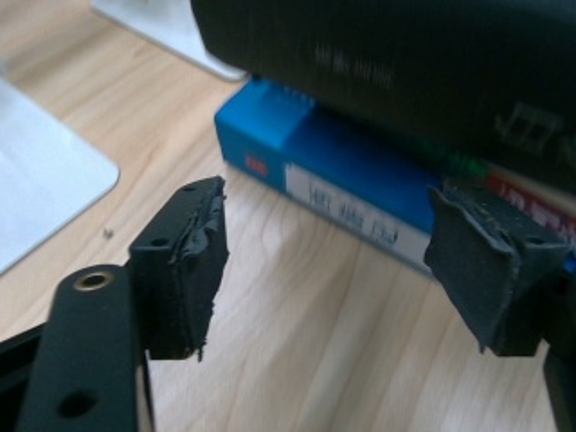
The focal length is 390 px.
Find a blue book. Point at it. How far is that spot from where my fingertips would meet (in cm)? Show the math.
Where the fingertips would meet: pixel (338, 223), depth ≈ 11.2 cm
Blue book: pixel (328, 180), depth ≈ 13.6 cm
Forward = object depth − fingertip depth = 13.6 − 11.2 = 2.4 cm
Right of the fingertips ≈ -0.1 cm
Down from the fingertips ≈ -1.4 cm
Distance = √(forward² + right² + down²) = √(2.4² + (-0.1)² + (-1.4)²) = 2.8 cm
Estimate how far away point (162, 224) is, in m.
0.079
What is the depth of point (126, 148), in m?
0.182
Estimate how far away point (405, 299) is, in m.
0.139
